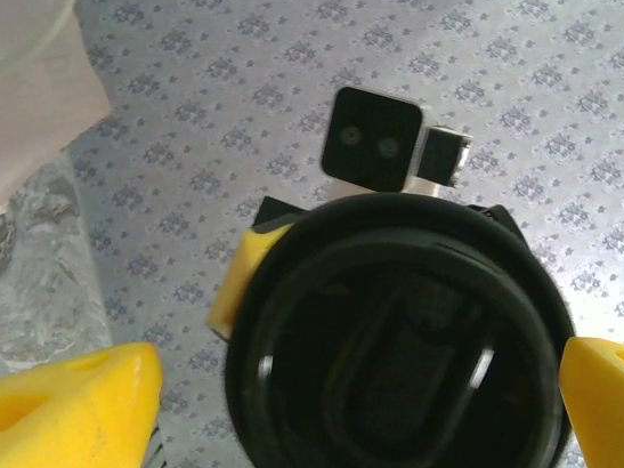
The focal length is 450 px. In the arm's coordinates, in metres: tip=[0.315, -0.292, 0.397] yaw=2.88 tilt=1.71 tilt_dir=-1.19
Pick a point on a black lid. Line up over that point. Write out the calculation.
Black lid: pixel (397, 344)
Spot straight below the gripper: (357, 364)
Error right in the image ≈ -0.001 m
Error up in the image ≈ 0.004 m
Image right, in the arm's axes = (cos(yaw), sin(yaw)) = (cos(2.88), sin(2.88)) = (-0.966, 0.259)
Image up, in the arm's axes = (-sin(yaw), cos(yaw)) = (-0.259, -0.966)
Move = error right · image right + error up · image up = -0.001 · (-0.966, 0.259) + 0.004 · (-0.259, -0.966) = (0.000, -0.004) m
Target = tip + move = (0.315, -0.292) + (0.000, -0.004) = (0.315, -0.296) m
Length of the move = √(0.000² + (-0.004)²) = 0.004 m
Lined up before moving (within 0.02 m)? 0.004 < 0.02, so yes
